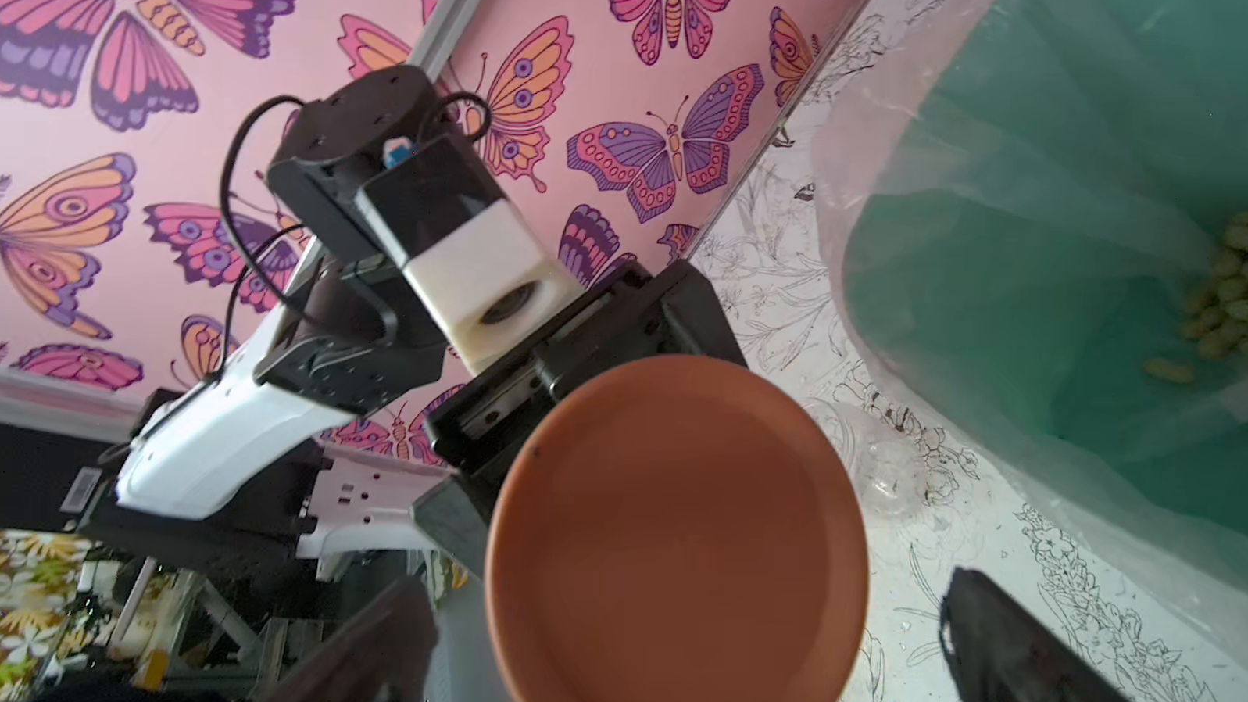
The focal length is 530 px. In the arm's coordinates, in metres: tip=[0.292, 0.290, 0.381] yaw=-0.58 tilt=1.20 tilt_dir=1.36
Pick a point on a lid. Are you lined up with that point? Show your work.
Lid: at (677, 568)
Where the gripper would land if lowered vertically: (750, 615)
Offset right in the image ≈ -0.010 m
Offset up in the image ≈ 0.008 m
Image right, in the arm's axes = (cos(yaw), sin(yaw)) = (cos(-0.58), sin(-0.58)) = (0.836, -0.548)
Image up, in the arm's axes = (-sin(yaw), cos(yaw)) = (0.548, 0.836)
Move = offset right · image right + offset up · image up = -0.010 · (0.836, -0.548) + 0.008 · (0.548, 0.836) = (-0.004, 0.012) m
New position = tip + move = (0.292, 0.290) + (-0.004, 0.012) = (0.288, 0.302) m
Distance to move = √((-0.004)² + 0.012²) = 0.013 m
Lined up (within 0.02 m)? 0.013 < 0.02, so yes
